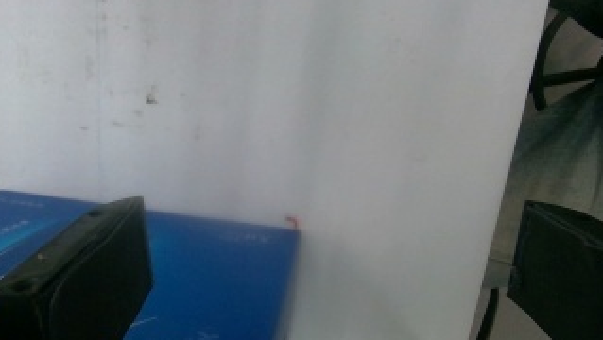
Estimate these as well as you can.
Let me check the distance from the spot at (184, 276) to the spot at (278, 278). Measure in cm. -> 5.2 centimeters
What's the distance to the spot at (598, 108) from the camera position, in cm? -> 44.9 centimeters
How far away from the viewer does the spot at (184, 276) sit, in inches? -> 8.6 inches
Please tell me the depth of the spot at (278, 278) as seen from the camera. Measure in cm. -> 23.0 centimeters
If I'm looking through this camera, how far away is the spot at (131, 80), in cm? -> 29.6 centimeters
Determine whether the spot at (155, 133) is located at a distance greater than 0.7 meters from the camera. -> no
